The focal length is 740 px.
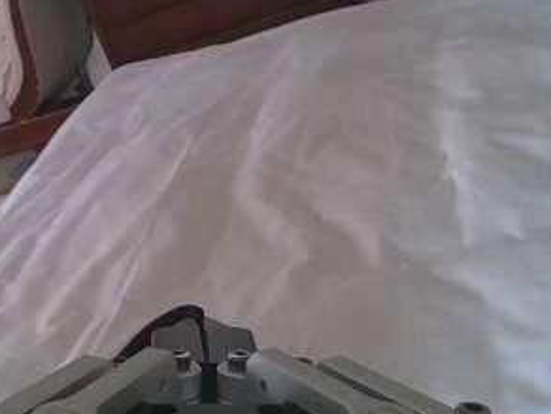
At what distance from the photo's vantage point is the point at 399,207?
83.2 cm

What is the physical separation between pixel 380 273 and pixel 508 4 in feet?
2.39

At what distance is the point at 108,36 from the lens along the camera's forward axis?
3.11 metres

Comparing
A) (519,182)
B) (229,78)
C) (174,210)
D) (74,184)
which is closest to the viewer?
(519,182)

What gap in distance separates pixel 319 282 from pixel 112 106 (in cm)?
88.3

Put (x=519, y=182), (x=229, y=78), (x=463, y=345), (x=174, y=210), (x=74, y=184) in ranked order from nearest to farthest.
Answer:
(x=463, y=345) < (x=519, y=182) < (x=174, y=210) < (x=74, y=184) < (x=229, y=78)

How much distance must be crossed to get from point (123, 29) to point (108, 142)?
1906 millimetres

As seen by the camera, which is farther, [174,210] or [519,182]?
[174,210]

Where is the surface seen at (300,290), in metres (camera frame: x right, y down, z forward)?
(0.023, 0.082, 0.753)

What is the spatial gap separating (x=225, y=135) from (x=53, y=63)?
7.194 feet

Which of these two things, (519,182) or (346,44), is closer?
(519,182)

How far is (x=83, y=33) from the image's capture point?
3326 millimetres

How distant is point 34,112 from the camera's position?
9.926 feet

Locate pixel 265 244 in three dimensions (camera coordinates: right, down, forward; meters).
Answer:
(-0.014, 0.042, 0.850)

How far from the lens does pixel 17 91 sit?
9.821 feet

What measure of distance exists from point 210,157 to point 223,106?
19.2 centimetres

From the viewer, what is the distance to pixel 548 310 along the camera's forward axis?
0.64 m

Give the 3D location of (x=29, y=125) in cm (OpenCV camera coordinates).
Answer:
(-61.8, -20.4, 178.8)

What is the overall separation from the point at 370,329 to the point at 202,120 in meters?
0.64

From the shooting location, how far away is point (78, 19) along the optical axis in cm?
324.9

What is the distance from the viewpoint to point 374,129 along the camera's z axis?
100.9 centimetres

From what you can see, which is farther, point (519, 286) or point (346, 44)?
point (346, 44)

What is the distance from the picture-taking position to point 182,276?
84.1 cm
